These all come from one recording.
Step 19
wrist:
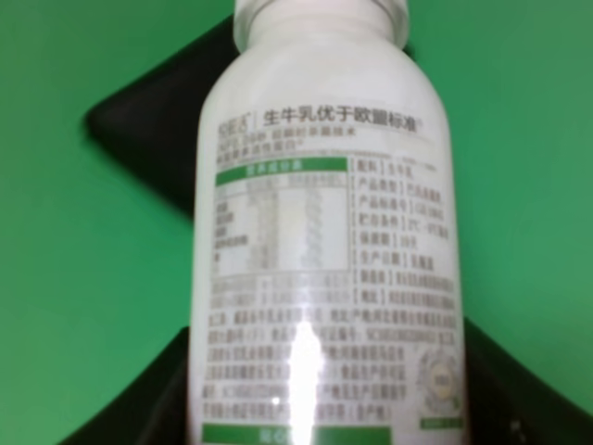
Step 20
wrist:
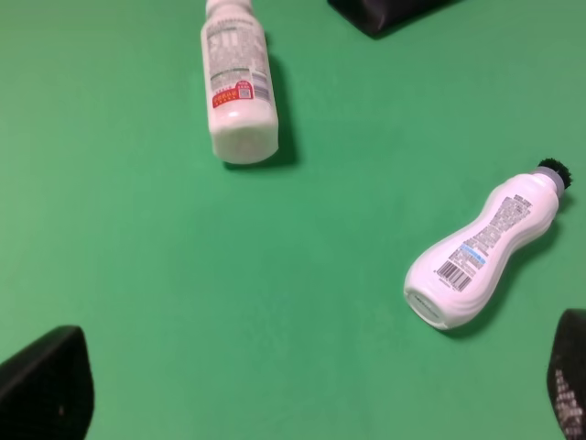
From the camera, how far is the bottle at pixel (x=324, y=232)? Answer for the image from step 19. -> It's 0.093 m away.
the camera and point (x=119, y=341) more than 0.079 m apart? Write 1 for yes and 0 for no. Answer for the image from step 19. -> 1
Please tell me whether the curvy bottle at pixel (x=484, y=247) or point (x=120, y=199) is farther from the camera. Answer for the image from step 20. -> It's point (x=120, y=199).
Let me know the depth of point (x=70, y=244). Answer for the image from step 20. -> 0.386 m from the camera.
